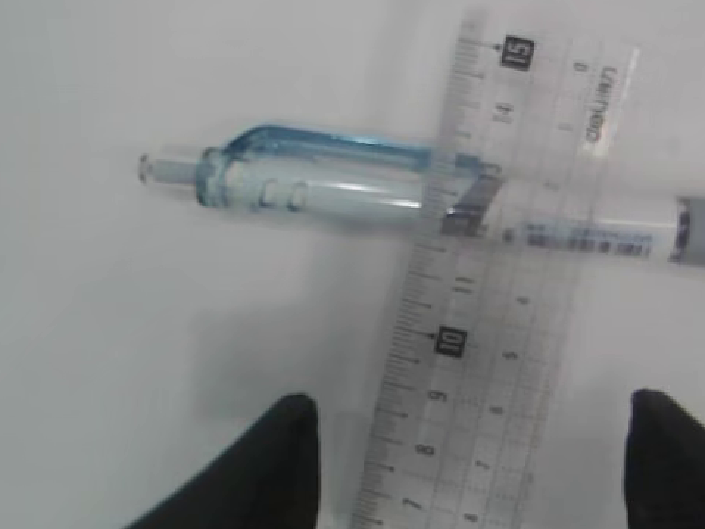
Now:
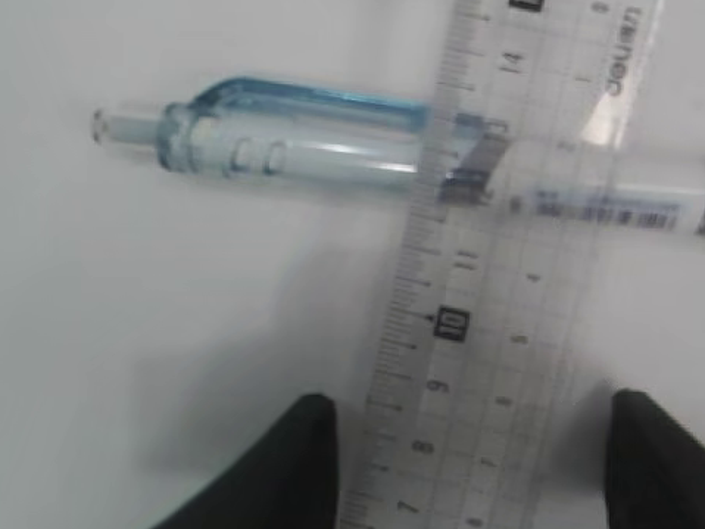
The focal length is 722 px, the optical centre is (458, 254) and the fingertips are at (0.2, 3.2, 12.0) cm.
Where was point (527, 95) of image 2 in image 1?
[517, 141]
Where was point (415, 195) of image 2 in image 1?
[419, 228]
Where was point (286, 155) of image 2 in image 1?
[307, 193]
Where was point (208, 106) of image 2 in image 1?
[239, 151]
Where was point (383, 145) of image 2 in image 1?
[391, 184]
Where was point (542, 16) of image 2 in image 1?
[529, 74]
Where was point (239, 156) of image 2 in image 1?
[266, 195]
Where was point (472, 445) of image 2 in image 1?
[468, 449]
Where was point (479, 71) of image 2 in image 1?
[474, 121]
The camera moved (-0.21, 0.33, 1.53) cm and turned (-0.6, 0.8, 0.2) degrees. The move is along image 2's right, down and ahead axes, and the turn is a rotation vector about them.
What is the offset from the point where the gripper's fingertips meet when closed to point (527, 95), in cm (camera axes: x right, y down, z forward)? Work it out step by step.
Same point in image 1: (517, 141)
Lens distortion: small
With the camera's turn undone = (517, 141) rotated by (0.6, -0.8, -0.2) degrees = (507, 133)
Parallax in y = 133 - 95 = 38 px
Pixels from centre = 133 - 254 = -121 px
Depth = (focal length * move down - pixels from centre * move ahead) / parallax = (722 * 0.33 - (-121) * 1.53) / 38 = (238.26 - (-185.13)) / 38 = 423.39 / 38 = 11.1 cm
Right of the camera = (x - centre x) * depth / focal length = (527 - 458) * 11.1 / 722 = 1.1 cm
Down from the camera = (y - centre y) * depth / focal length = (95 - 254) * 11.1 / 722 = -2.4 cm
Offset = (right, down, depth) - fingertips = (1.1, -2.4, 11.1) - (0.2, 3.2, 12.0) = (0.9, -5.6, -0.9) cm
Between the fingers? no
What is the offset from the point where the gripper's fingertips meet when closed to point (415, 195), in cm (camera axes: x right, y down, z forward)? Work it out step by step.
Same point in image 1: (419, 228)
Lens distortion: small
With the camera's turn undone = (419, 228) rotated by (0.6, -0.8, -0.2) degrees = (409, 221)
Parallax in y = 221 - 195 = 26 px
Pixels from centre = 221 - 254 = -33 px
Depth = (focal length * move down - pixels from centre * move ahead) / parallax = (722 * 0.33 - (-33) * 1.53) / 26 = (238.26 - (-50.49)) / 26 = 288.75 / 26 = 11.1 cm
Right of the camera = (x - centre x) * depth / focal length = (415 - 458) * 11.1 / 722 = -0.7 cm
Down from the camera = (y - centre y) * depth / focal length = (195 - 254) * 11.1 / 722 = -0.9 cm
Offset = (right, down, depth) - fingertips = (-0.7, -0.9, 11.1) - (0.2, 3.2, 12.0) = (-0.9, -4.1, -0.9) cm
Between the fingers? no
